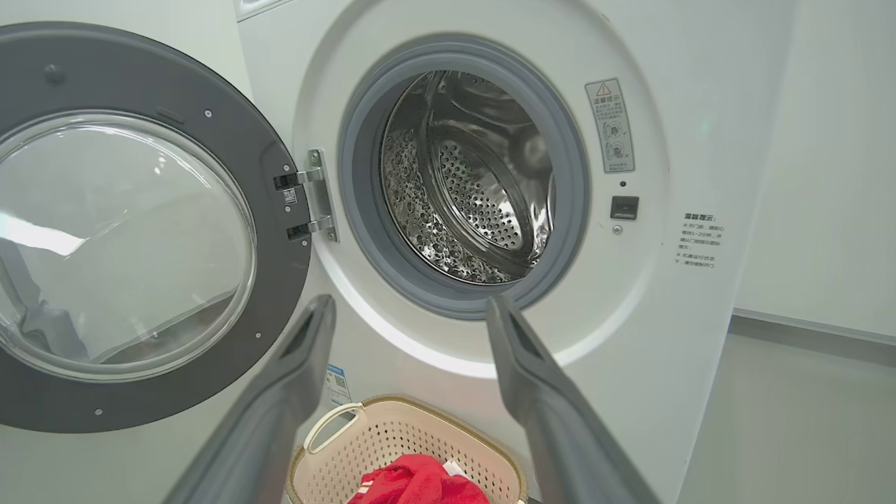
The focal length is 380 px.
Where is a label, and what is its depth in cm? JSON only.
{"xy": [604, 92], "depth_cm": 32.1}
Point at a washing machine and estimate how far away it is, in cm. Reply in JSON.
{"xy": [149, 129], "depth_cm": 40.9}
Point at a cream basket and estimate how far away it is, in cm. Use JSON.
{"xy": [398, 426], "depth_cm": 65.1}
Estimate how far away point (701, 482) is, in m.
0.59
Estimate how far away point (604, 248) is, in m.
0.37
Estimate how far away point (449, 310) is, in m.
0.53
